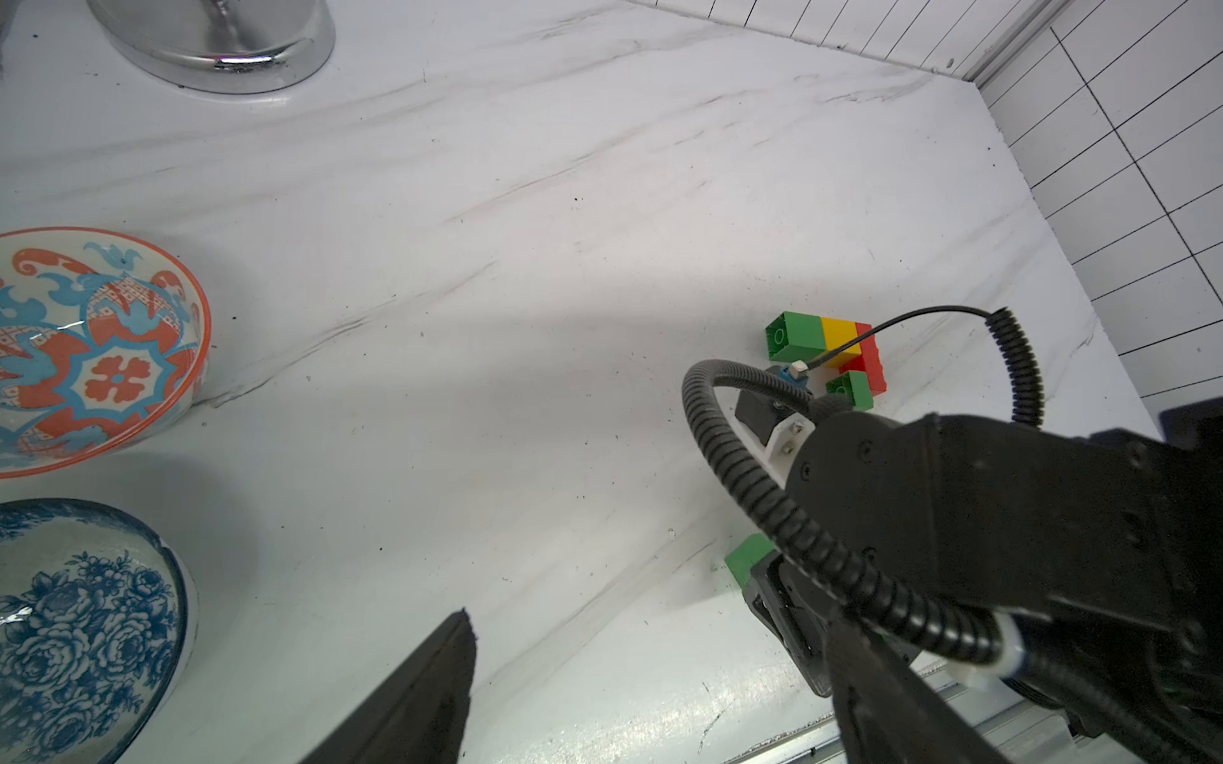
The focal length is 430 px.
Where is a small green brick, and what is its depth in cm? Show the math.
Location: (796, 332)
Edges: (794, 312), (798, 359)
Apparent span = √((798 − 794)² + (359 − 312)²) = 47 px
True span ≈ 3.9 cm
Depth = focal length × true span / apparent span = 430 × 3.9 / 47 = 35.7 cm
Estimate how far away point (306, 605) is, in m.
0.238
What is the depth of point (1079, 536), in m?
0.093
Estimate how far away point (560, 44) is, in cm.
43.6
